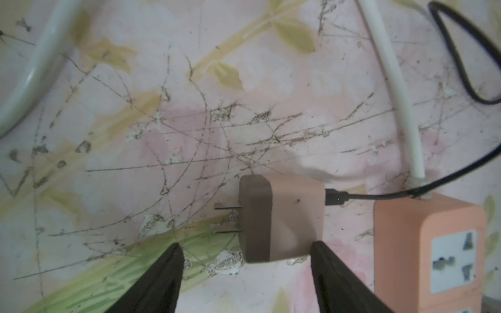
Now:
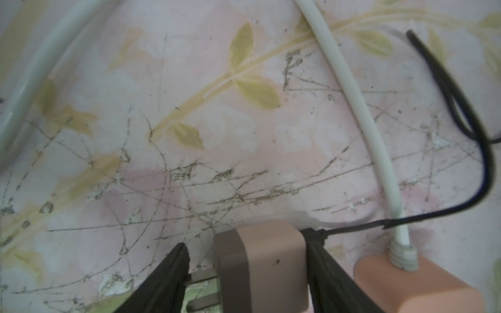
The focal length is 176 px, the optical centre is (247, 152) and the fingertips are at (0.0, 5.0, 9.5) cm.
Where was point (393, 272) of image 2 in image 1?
[411, 202]
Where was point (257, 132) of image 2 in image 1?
[293, 76]
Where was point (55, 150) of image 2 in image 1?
[91, 86]
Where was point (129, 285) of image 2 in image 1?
[171, 224]
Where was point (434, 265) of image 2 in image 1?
[444, 196]
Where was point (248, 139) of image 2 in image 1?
[285, 82]
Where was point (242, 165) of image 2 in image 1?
[279, 107]
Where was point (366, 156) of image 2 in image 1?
[388, 102]
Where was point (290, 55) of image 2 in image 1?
[324, 1]
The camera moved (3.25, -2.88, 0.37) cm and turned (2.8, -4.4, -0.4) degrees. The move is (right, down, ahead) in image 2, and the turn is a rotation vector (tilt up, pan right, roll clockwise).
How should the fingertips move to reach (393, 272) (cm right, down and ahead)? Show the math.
Match in image 1: (411, 202)
Lens distortion: small
Without the rotation = (411, 202) rotated by (-2.8, 4.4, 0.4) degrees = (441, 217)
Shift in y = 217 - 272 = -55 px
Pixels from centre = 217 - 152 = 65 px
Depth = (focal length * move down - pixels from centre * move ahead) / shift = (176 * (-2.88) - 65 * 0.37) / (-55) = (-506.88 - 24.05) / (-55) = -530.93 / (-55) = 9.7 cm
Right of the camera ≈ 8.1 cm
Down from the camera ≈ 6.2 cm
Offset = (right, down, depth) - fingertips = (8.1, 6.2, 9.7) - (0.0, 5.0, 9.5) = (8.1, 1.2, 0.2) cm
Would closing now pinch that exact spot? no
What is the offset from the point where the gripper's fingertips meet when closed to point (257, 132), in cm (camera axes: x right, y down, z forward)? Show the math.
Match in image 1: (293, 76)
Lens distortion: small
Without the rotation = (293, 76) rotated by (-2.8, 4.4, 0.4) degrees = (307, 85)
Shift in x = 307 - 257 = 50 px
Pixels from centre = 307 - 247 = 60 px
Depth = (focal length * move right - pixels from centre * move ahead) / shift = (176 * 3.25 - 60 * 0.37) / 50 = (572 - 22.2) / 50 = 549.8 / 50 = 11.0 cm
Right of the camera = (x - centre x) * depth / focal length = (257 - 247) * 11.0 / 176 = 0.6 cm
Down from the camera = (y - centre y) * depth / focal length = (132 - 152) * 11.0 / 176 = -1.2 cm
Offset = (right, down, depth) - fingertips = (0.6, -1.2, 11.0) - (0.0, 5.0, 9.5) = (0.6, -6.2, 1.5) cm
Would closing now pinch that exact spot? no
